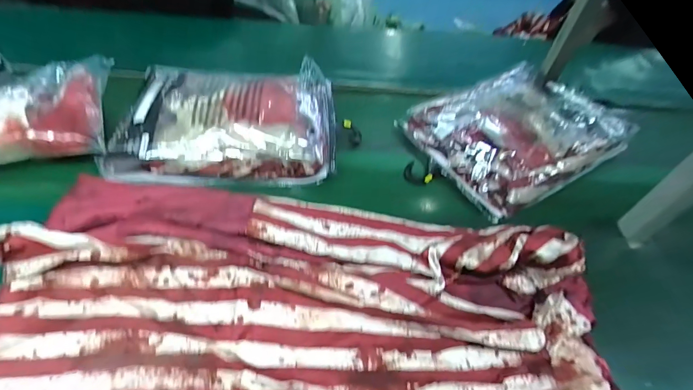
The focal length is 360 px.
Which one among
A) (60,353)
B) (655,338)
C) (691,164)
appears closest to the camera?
(60,353)

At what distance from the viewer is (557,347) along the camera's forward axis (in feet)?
1.563

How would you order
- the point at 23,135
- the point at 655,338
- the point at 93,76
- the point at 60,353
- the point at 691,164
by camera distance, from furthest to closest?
the point at 93,76
the point at 655,338
the point at 23,135
the point at 691,164
the point at 60,353

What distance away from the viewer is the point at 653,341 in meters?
0.699

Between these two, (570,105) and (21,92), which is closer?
(21,92)

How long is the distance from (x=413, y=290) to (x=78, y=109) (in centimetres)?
67.3

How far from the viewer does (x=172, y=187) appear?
0.593 m

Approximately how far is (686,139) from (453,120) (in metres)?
0.361

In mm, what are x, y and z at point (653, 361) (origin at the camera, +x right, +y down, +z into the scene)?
(628, 341, 739)

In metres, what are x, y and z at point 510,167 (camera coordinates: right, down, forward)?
(0.306, -0.051, 0.676)

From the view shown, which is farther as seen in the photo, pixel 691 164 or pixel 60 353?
pixel 691 164

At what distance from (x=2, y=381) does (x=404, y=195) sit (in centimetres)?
63.5

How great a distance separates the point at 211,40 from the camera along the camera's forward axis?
131.3 centimetres

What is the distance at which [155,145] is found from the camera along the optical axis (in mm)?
628

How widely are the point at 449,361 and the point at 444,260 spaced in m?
0.137

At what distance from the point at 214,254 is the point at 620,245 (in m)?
0.710

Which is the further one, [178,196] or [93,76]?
[93,76]

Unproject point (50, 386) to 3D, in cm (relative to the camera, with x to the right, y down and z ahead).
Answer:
(-33.9, 21.9, 41.3)

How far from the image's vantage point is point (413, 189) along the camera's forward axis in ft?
2.378

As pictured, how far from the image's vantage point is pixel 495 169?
26.44 inches

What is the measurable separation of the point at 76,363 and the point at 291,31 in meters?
1.343

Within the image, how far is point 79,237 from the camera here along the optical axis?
47.7 cm

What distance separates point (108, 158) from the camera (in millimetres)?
621
